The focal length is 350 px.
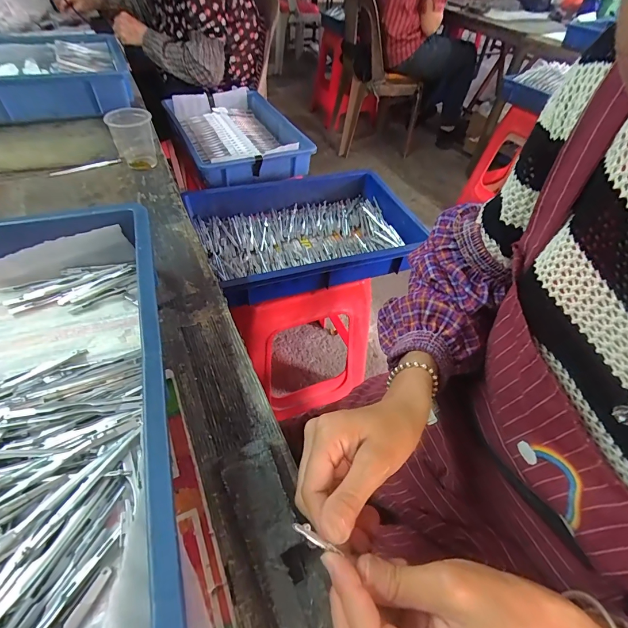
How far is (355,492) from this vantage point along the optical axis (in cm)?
21.6

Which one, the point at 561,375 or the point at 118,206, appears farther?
the point at 118,206

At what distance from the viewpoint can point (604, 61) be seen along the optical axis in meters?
0.22

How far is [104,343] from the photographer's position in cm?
35.2

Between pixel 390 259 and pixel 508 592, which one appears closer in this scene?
pixel 508 592

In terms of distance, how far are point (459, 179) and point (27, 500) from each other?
198.1cm

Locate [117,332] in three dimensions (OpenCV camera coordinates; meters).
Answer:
(-0.201, 0.018, 0.362)

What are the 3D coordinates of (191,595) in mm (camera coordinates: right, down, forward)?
(-81, 186, 234)

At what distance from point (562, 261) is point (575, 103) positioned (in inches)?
4.13

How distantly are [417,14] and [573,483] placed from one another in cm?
190.3

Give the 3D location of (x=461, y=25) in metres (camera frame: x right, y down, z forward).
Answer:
(0.817, -1.601, 1.964)

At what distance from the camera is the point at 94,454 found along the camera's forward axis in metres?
0.28

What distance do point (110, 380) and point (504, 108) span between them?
187.1cm

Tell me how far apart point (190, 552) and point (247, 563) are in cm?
4.1

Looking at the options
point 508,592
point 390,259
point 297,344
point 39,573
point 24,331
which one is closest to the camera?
point 508,592

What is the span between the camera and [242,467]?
0.28 meters

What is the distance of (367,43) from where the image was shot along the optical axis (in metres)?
1.62

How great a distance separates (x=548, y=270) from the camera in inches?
9.58

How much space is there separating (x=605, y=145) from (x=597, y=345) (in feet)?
0.41

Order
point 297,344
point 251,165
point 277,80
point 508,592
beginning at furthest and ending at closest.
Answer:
point 277,80 > point 297,344 > point 251,165 > point 508,592

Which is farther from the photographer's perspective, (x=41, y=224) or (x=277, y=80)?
(x=277, y=80)

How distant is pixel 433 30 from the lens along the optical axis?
157.7cm

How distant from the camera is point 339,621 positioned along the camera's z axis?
0.637 ft
